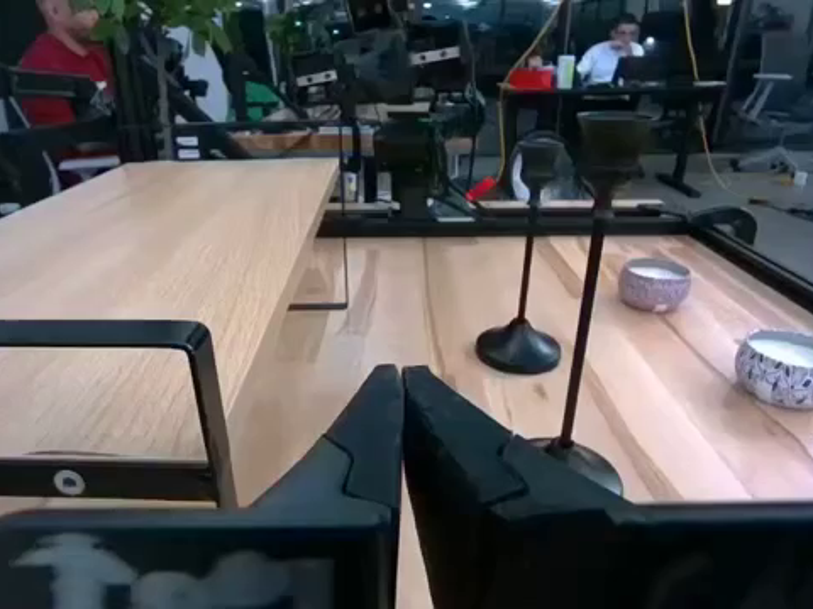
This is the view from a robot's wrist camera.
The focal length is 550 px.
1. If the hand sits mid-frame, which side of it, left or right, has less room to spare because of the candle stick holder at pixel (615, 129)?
right
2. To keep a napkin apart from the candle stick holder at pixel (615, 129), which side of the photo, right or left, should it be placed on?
left
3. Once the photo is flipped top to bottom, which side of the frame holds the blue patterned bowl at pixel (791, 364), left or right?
right
